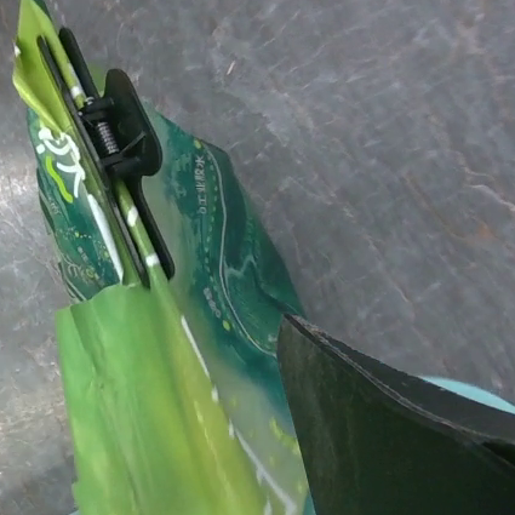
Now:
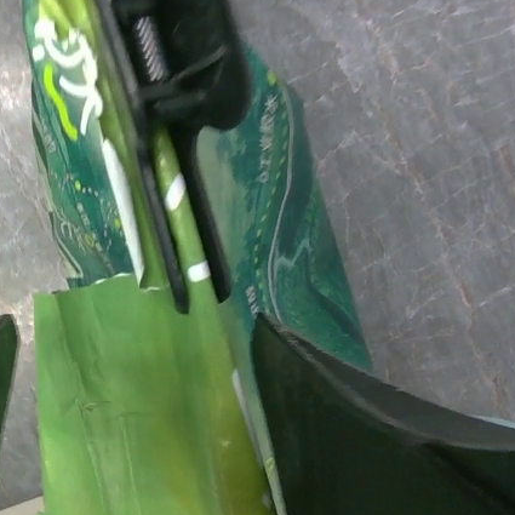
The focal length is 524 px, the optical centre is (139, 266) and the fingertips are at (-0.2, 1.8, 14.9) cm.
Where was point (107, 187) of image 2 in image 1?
[96, 230]
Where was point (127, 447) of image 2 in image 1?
[129, 411]
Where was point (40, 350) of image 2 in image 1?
[60, 353]
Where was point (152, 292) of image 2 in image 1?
[131, 288]
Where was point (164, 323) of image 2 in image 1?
[142, 307]
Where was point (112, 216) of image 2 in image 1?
[102, 250]
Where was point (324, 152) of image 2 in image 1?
[268, 195]
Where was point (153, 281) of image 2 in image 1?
[131, 280]
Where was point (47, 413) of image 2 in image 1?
[72, 399]
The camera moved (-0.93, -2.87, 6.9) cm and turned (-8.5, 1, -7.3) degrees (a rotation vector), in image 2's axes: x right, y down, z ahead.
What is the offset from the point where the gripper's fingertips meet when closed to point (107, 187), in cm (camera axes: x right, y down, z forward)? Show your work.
Match in image 1: (96, 230)
Lens distortion: small
Corrected for the turn = (96, 230) rotated by (8.5, -1, 7.3) degrees = (96, 145)
Parallax in y = 145 - 187 = -42 px
Pixels from centre = 145 - 266 = -121 px
Depth = (focal length · move down - pixels from centre · move ahead) / parallax = (524 · (-2.87) - (-121) · 6.9) / (-42) = (-1503.88 - (-834.9)) / (-42) = -668.98 / (-42) = 15.9 cm
Right of the camera = (x - centre x) · depth / focal length = (107 - 139) · 15.9 / 524 = -1.0 cm
Down from the camera = (y - centre y) · depth / focal length = (187 - 266) · 15.9 / 524 = -2.4 cm
Offset = (right, down, depth) - fingertips = (-1.0, -2.4, 15.9) - (-0.2, 1.8, 14.9) = (-0.8, -4.2, 1.0) cm
Between the fingers? no
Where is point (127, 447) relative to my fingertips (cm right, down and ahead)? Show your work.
Match in image 1: (129, 411)
Lens distortion: small
Corrected for the turn = (129, 411) rotated by (8.5, -1, 7.3) degrees = (107, 327)
Parallax in y = 327 - 447 = -120 px
Pixels from centre = 327 - 266 = 61 px
Depth = (focal length · move down - pixels from centre · move ahead) / parallax = (524 · (-2.87) - 61 · 6.9) / (-120) = (-1503.88 - 420.9) / (-120) = -1924.78 / (-120) = 16.0 cm
Right of the camera = (x - centre x) · depth / focal length = (127 - 139) · 16.0 / 524 = -0.4 cm
Down from the camera = (y - centre y) · depth / focal length = (447 - 266) · 16.0 / 524 = 5.5 cm
Offset = (right, down, depth) - fingertips = (-0.4, 5.5, 16.0) - (-0.2, 1.8, 14.9) = (-0.2, 3.7, 1.1) cm
Between the fingers? no
